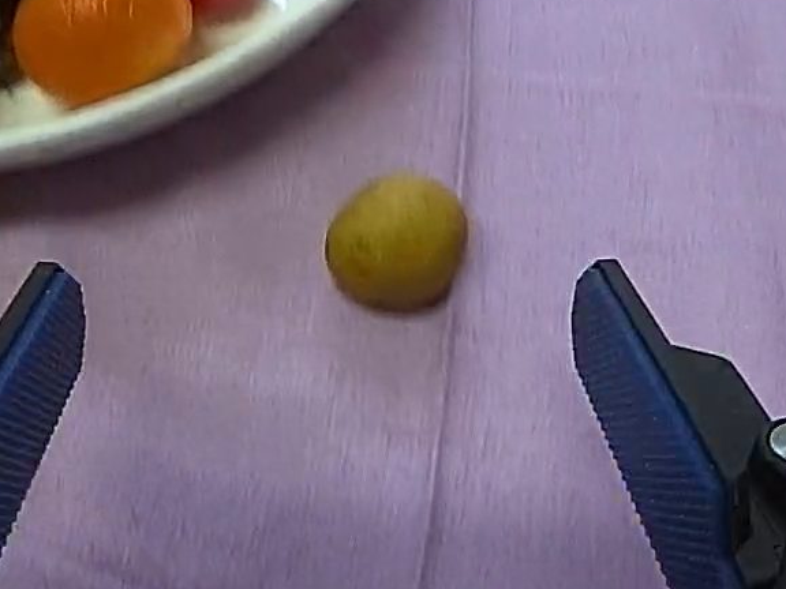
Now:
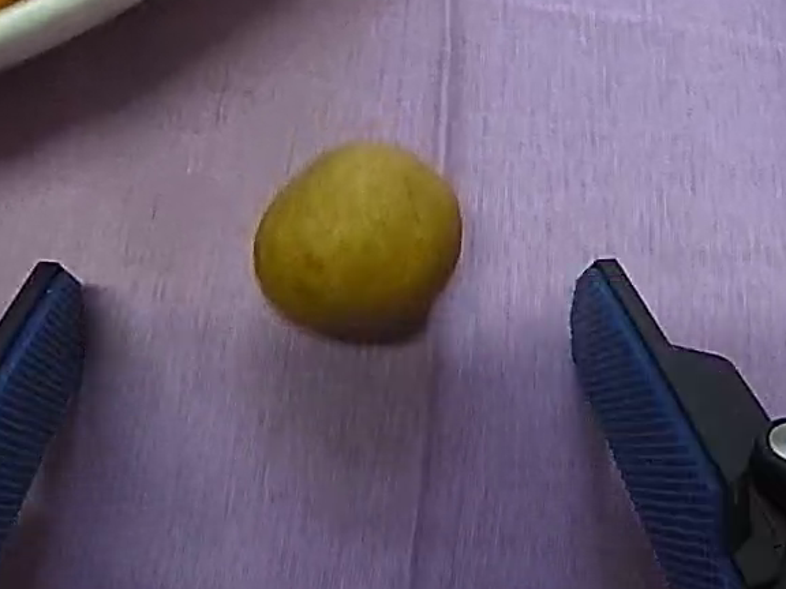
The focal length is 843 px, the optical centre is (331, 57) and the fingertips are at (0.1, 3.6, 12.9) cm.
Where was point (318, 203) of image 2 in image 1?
[368, 211]
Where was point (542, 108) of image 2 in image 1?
[535, 151]
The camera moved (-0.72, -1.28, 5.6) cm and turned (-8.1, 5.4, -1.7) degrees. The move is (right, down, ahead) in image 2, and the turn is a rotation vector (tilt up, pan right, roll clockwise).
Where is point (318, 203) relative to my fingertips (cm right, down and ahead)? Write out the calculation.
Same point in image 1: (368, 211)
Lens distortion: small
Corrected for the turn = (368, 211) rotated by (8.1, -5.4, 1.7) degrees = (286, 90)
Disparity in y = 90 - 203 = -113 px
Pixels from centre = 90 - 57 = 33 px
Depth = (focal length * move down - pixels from centre * move ahead) / disparity = (843 * (-1.28) - 33 * 5.6) / (-113) = (-1079.04 - 184.8) / (-113) = -1263.84 / (-113) = 11.2 cm
Right of the camera = (x - centre x) * depth / focal length = (318 - 331) * 11.2 / 843 = -0.2 cm
Down from the camera = (y - centre y) * depth / focal length = (203 - 57) * 11.2 / 843 = 1.9 cm
From the fingertips = (right, down, depth) - fingertips = (-0.2, 1.9, 11.2) - (0.1, 3.6, 12.9) = (-0.3, -1.7, -1.7) cm
Would the fingertips close on that exact spot? no
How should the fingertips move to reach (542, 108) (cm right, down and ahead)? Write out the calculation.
Same point in image 1: (535, 151)
Lens distortion: small
Corrected for the turn = (535, 151) rotated by (8.1, -5.4, 1.7) degrees = (450, 35)
Disparity in x = 450 - 542 = -92 px
Pixels from centre = 450 - 331 = 119 px
Depth = (focal length * move right - pixels from centre * move ahead) / disparity = (843 * (-0.72) - 119 * 5.6) / (-92) = (-606.96 - 666.4) / (-92) = -1273.36 / (-92) = 13.8 cm
Right of the camera = (x - centre x) * depth / focal length = (542 - 331) * 13.8 / 843 = 3.5 cm
Down from the camera = (y - centre y) * depth / focal length = (108 - 57) * 13.8 / 843 = 0.8 cm
From the fingertips = (right, down, depth) - fingertips = (3.5, 0.8, 13.8) - (0.1, 3.6, 12.9) = (3.4, -2.8, 0.9) cm
Would the fingertips close on that exact spot? no
